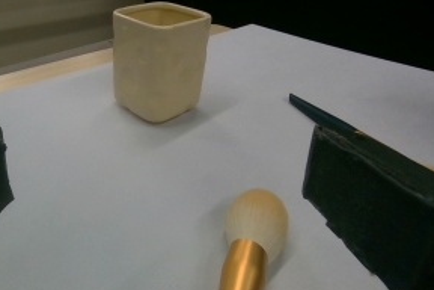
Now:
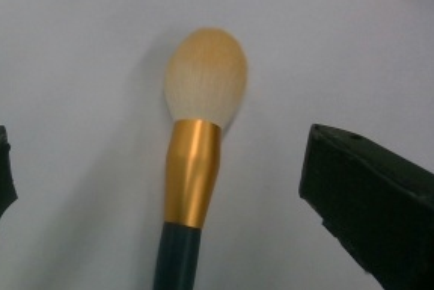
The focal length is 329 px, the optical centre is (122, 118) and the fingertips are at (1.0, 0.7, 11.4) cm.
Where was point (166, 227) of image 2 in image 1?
out of view
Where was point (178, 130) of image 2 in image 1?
[234, 245]
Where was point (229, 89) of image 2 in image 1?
[273, 224]
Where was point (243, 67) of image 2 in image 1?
[283, 212]
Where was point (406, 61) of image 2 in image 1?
out of view
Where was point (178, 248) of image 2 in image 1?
out of view
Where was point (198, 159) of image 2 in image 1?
[248, 266]
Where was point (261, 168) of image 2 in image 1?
out of view
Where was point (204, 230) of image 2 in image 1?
out of view
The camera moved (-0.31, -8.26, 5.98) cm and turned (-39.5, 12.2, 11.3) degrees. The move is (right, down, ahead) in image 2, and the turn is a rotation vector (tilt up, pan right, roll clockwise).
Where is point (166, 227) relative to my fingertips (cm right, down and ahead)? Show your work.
In image 1: out of view, so can't triangulate
Depth ~ 13.7 cm
Right of the camera = (x - centre x) * depth / focal length = (166 - 122) * 13.7 / 329 = 1.8 cm
Down from the camera = (y - centre y) * depth / focal length = (227 - 118) * 13.7 / 329 = 4.5 cm
Offset = (right, down, depth) - fingertips = (1.8, 4.5, 13.7) - (1.0, 0.7, 11.4) = (0.8, 3.8, 2.3) cm
Between the fingers? no
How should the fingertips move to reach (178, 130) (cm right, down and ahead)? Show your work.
In image 1: (234, 245)
Lens distortion: small
Corrected for the turn = (234, 245) rotated by (39.5, -12.2, -11.3) degrees = (157, -8)
Disparity in y = -8 - 130 = -138 px
Pixels from centre = -8 - 118 = -126 px
Depth = (focal length * move down - pixels from centre * move ahead) / disparity = (329 * (-8.26) - (-126) * 5.98) / (-138) = (-2717.54 - (-753.48)) / (-138) = -1964.06 / (-138) = 14.2 cm
Right of the camera = (x - centre x) * depth / focal length = (178 - 122) * 14.2 / 329 = 2.4 cm
Down from the camera = (y - centre y) * depth / focal length = (130 - 118) * 14.2 / 329 = 0.5 cm
Offset = (right, down, depth) - fingertips = (2.4, 0.5, 14.2) - (1.0, 0.7, 11.4) = (1.4, -0.2, 2.8) cm
Between the fingers? no
